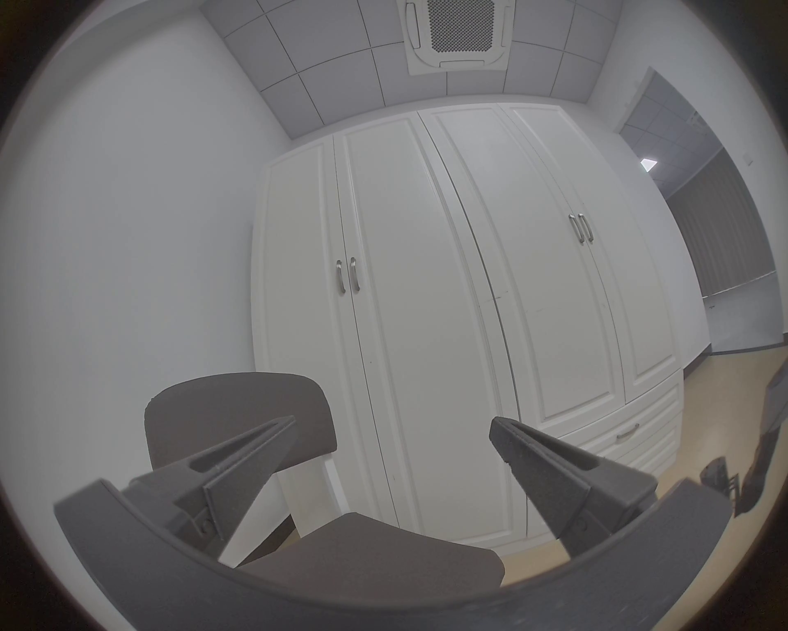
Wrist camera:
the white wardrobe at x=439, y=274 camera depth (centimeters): 60
